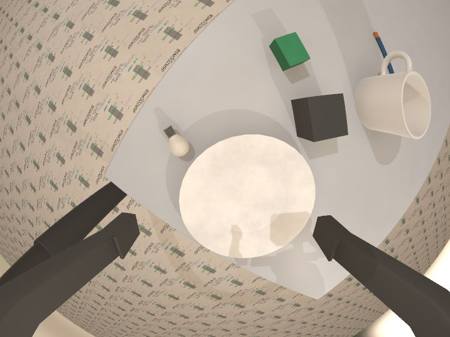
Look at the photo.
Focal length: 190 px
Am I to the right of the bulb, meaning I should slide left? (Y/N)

Y

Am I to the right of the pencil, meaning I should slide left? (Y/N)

N

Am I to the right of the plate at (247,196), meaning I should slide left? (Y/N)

N

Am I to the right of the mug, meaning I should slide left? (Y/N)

N

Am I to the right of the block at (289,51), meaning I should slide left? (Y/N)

N

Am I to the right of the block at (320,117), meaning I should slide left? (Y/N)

N

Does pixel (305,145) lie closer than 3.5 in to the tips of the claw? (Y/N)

N

